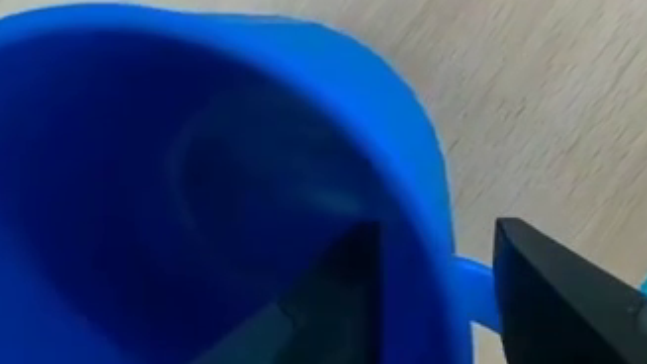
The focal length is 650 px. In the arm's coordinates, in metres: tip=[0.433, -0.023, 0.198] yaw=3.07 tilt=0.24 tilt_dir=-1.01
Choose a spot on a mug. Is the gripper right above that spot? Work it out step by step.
Mug: pixel (117, 214)
Where the gripper would land: (446, 245)
Error right in the image ≈ -0.069 m
Error up in the image ≈ -0.002 m
Image right, in the arm's axes = (cos(yaw), sin(yaw)) = (cos(3.07), sin(3.07)) = (-0.997, 0.072)
Image up, in the arm's axes = (-sin(yaw), cos(yaw)) = (-0.072, -0.997)
Move = error right × image right + error up × image up = -0.069 × (-0.997, 0.072) + (-0.002) × (-0.072, -0.997) = (0.069, -0.003) m
New position = tip + move = (0.433, -0.023) + (0.069, -0.003) = (0.502, -0.026) m
Length of the move = √(0.069² + (-0.003)²) = 0.069 m
Lined up (within 0.02 m)? 0.069 ≥ 0.02, so no
